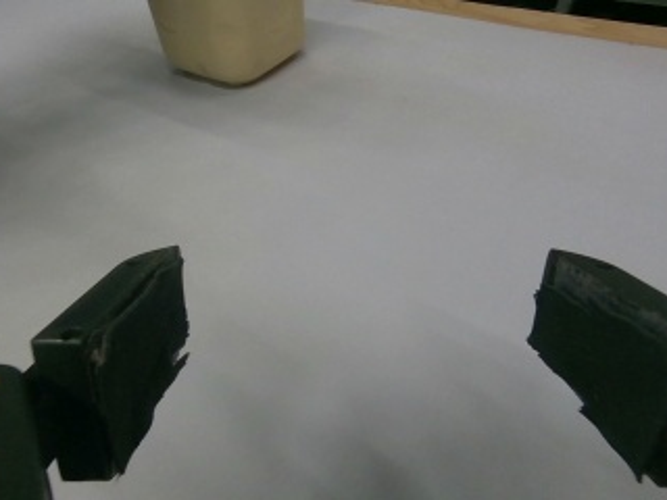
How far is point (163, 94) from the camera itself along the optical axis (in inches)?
11.88

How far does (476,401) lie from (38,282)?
0.596 feet

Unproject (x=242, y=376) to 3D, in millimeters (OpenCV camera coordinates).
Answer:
(-32, 44, 156)

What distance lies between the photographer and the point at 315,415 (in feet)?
0.478

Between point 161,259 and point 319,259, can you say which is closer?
point 161,259

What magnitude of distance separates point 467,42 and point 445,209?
19.1 centimetres

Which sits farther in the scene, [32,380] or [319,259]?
[319,259]

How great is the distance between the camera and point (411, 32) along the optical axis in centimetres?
35.5

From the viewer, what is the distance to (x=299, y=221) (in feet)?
0.686

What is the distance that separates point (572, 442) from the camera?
0.452ft

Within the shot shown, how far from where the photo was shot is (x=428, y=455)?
136 millimetres

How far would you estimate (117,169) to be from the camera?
0.801ft

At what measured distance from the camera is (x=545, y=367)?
0.155m

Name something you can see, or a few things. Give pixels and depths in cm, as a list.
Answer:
- white table (394,178): 22.8 cm

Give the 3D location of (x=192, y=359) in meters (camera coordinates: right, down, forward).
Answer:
(-0.051, 0.039, 0.161)

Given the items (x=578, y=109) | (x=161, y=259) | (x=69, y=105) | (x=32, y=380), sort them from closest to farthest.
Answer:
(x=32, y=380)
(x=161, y=259)
(x=578, y=109)
(x=69, y=105)

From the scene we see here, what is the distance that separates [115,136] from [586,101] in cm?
28.2

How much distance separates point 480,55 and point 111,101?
0.845 feet
